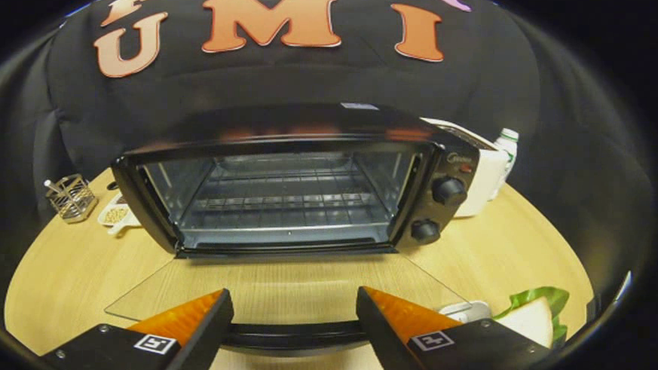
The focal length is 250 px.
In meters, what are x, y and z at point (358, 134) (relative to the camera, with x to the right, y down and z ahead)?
(0.027, -0.052, 0.217)

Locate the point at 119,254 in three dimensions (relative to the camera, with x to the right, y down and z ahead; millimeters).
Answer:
(-341, 123, 281)

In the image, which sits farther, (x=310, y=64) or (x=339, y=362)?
(x=310, y=64)

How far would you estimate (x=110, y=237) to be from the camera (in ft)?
1.020

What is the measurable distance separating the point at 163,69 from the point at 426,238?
0.752 meters

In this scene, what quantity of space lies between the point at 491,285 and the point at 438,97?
1.935 ft

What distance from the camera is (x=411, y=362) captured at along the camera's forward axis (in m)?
0.063

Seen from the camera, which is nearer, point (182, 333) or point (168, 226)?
point (182, 333)

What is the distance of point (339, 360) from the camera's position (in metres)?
0.191

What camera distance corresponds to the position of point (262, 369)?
17.3 centimetres

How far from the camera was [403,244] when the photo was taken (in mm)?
299

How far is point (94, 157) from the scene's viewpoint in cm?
62.3

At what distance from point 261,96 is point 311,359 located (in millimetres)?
649

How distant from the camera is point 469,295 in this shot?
266 mm

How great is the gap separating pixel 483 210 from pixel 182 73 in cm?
81.7

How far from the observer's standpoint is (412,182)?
0.246m

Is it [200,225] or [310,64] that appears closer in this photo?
[200,225]
